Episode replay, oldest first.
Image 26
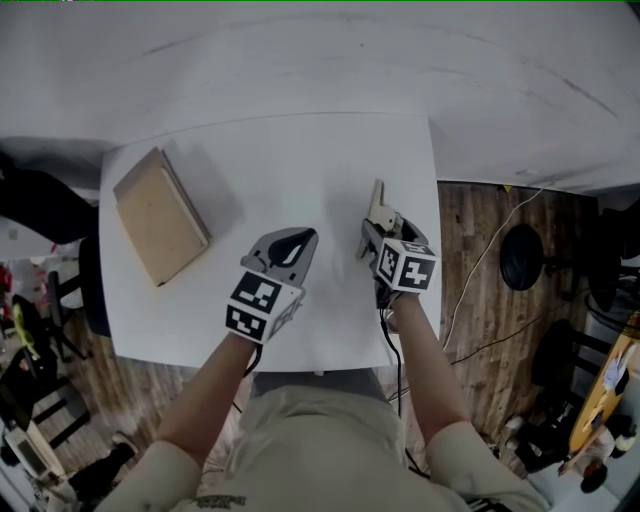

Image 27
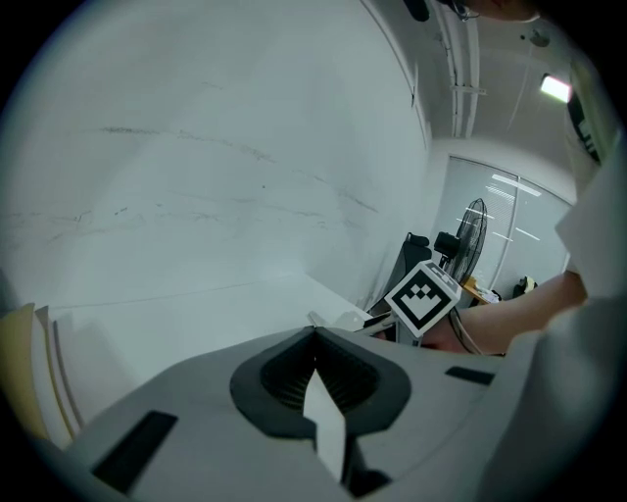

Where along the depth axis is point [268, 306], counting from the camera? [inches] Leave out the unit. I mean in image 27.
13.3

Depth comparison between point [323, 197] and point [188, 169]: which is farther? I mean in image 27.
point [323, 197]

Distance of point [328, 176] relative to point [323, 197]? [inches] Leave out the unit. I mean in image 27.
2.7

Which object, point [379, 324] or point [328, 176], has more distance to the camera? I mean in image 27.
point [328, 176]

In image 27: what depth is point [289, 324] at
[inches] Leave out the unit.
12.3

